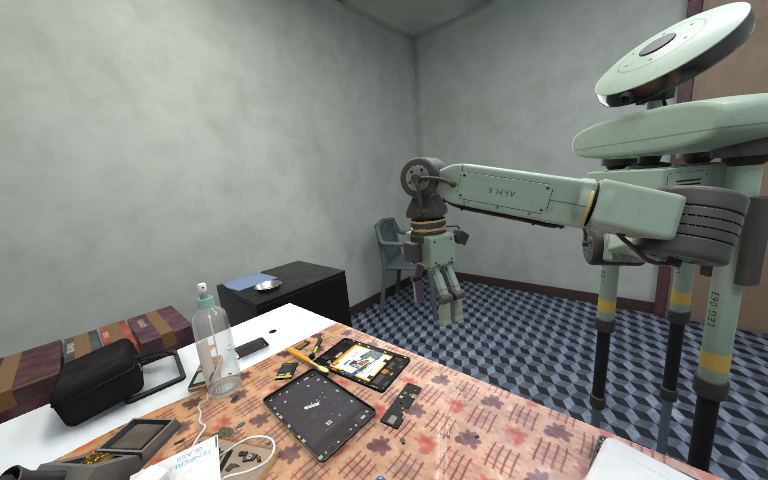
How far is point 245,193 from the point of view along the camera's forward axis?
1.80 meters

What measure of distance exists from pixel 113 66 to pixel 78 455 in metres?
1.63

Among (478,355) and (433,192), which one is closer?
(433,192)

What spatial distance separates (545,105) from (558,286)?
156.4 centimetres

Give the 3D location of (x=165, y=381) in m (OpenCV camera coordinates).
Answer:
(-0.521, 0.337, 0.670)

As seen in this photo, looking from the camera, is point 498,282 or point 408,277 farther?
point 408,277

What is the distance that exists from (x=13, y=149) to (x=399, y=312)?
2391 mm

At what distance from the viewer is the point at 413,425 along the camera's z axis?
0.49 metres

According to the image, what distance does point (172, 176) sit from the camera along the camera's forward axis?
151.4cm

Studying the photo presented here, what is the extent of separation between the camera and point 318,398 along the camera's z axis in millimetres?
567

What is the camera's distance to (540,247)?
2.57 m

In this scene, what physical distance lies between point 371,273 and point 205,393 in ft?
7.00

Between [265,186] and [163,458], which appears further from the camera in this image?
[265,186]

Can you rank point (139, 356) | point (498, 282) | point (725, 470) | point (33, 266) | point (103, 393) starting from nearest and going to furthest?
point (103, 393), point (139, 356), point (725, 470), point (33, 266), point (498, 282)

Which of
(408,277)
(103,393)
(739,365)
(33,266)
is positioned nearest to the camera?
(103,393)

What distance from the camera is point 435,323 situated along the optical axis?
2.30 m

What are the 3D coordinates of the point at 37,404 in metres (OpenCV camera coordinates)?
(-0.943, 0.448, 0.766)

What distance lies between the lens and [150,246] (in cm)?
146.5

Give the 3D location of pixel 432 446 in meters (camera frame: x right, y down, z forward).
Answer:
(0.077, 0.327, 0.445)

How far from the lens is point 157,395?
0.62 metres

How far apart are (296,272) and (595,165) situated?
92.27 inches

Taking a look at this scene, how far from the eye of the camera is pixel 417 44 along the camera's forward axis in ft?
9.62

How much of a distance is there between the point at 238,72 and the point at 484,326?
2.43 meters
